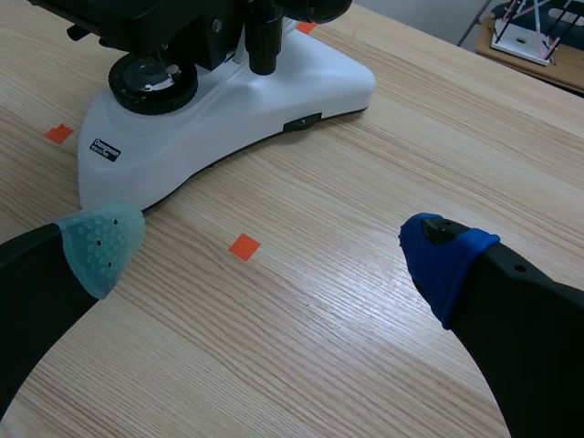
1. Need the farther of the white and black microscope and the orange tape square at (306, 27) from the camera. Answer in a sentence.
The orange tape square is farther.
